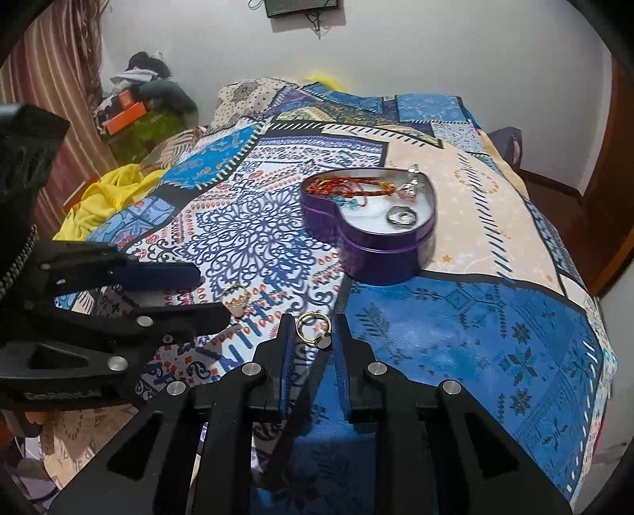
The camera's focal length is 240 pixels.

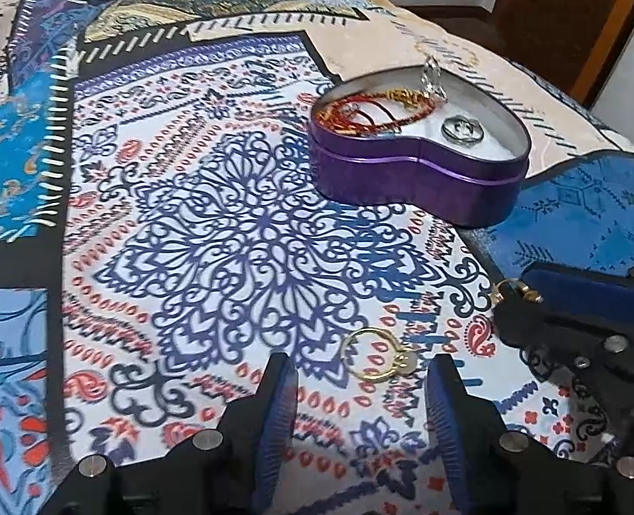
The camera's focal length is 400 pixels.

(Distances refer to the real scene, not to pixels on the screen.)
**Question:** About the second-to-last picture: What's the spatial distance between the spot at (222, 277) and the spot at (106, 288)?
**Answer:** Approximately 93 millimetres

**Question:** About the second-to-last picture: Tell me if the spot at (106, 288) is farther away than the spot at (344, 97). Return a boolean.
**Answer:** False

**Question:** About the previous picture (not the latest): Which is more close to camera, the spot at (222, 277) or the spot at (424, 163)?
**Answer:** The spot at (222, 277)

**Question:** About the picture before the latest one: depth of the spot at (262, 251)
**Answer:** Approximately 177 millimetres

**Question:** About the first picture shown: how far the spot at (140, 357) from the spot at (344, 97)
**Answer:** Approximately 901 millimetres

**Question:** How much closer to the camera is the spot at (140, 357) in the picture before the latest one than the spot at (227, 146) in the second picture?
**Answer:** 127 millimetres

